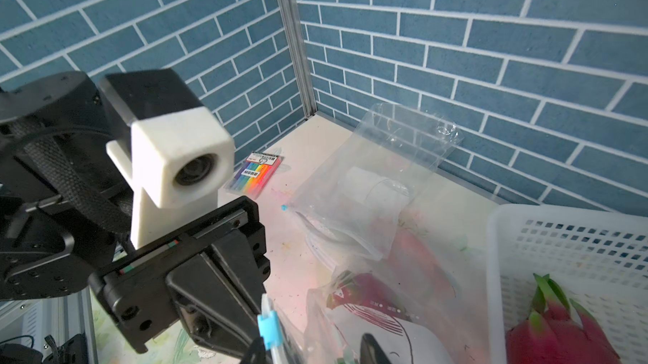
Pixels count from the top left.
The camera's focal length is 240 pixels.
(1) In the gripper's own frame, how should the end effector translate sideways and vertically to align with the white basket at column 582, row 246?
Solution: It's 360 millimeters right and 97 millimeters down in the gripper's frame.
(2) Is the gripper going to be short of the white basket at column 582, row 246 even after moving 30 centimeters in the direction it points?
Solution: No.
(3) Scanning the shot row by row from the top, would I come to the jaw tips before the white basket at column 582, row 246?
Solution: No.
